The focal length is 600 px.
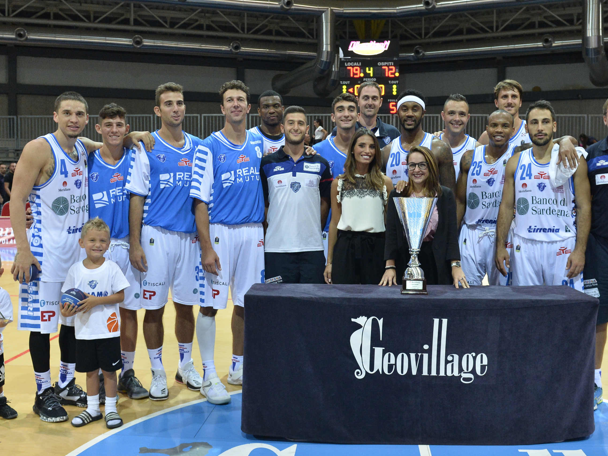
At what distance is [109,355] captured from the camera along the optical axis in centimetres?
417

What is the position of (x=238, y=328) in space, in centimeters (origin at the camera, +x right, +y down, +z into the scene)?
(-53, 81, 491)

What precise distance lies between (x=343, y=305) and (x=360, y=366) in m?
0.39

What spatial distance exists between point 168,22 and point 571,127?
44.8 ft

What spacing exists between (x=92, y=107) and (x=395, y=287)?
20065 mm

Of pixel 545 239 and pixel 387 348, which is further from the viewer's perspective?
pixel 545 239

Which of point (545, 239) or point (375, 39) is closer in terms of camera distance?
point (545, 239)

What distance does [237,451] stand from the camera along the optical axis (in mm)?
3742

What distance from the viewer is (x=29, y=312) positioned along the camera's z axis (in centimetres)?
439

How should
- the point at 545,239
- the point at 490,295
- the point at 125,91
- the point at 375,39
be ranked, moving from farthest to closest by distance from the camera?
the point at 125,91 → the point at 375,39 → the point at 545,239 → the point at 490,295

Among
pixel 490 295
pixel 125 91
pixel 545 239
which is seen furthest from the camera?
pixel 125 91

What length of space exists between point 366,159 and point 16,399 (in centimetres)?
328

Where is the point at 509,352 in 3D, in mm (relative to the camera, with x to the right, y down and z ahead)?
(1253, 761, 3665)

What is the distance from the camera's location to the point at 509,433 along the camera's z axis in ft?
12.2

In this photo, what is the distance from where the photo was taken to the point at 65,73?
70.2 ft

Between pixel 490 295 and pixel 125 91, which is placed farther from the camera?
pixel 125 91

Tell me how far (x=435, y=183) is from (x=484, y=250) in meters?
1.04

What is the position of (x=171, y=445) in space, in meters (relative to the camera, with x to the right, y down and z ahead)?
(-0.84, 1.37, 3.88)

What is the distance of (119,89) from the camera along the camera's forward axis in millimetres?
21483

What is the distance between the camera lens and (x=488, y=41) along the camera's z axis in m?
20.4

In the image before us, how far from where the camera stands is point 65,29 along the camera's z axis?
66.5 ft

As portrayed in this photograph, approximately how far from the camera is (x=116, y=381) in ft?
14.1

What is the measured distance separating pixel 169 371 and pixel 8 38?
17159mm
